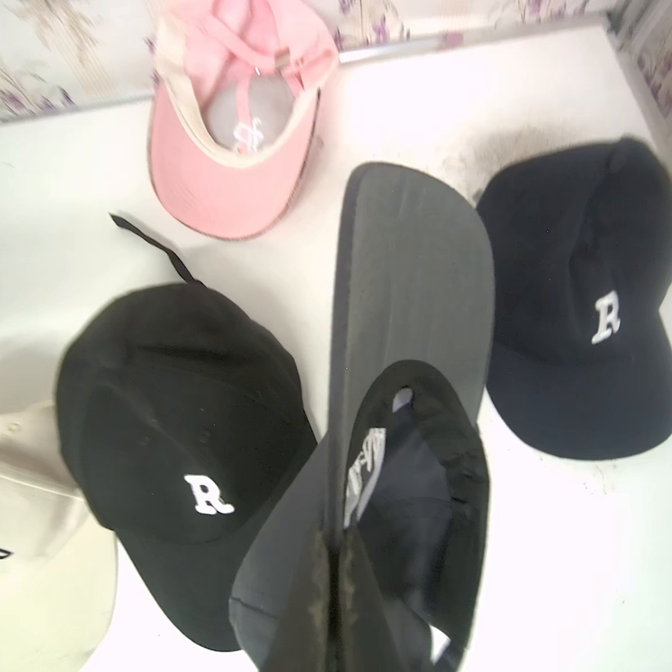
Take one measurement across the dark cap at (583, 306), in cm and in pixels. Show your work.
Real size ≈ 22.7 cm
Edges: (575, 147), (592, 458)
Size in pixels = √((592 − 575)² + (458 − 147)²) = 311 px
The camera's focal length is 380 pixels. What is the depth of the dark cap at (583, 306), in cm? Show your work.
Depth = focal length × real size / size in pixels = 380 × 22.7 / 311 = 27.7 cm
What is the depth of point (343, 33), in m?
0.479
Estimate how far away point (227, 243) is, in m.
0.401
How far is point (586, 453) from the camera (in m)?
0.312
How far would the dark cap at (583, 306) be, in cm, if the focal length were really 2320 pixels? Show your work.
Depth = focal length × real size / size in pixels = 2320 × 22.7 / 311 = 169.3 cm
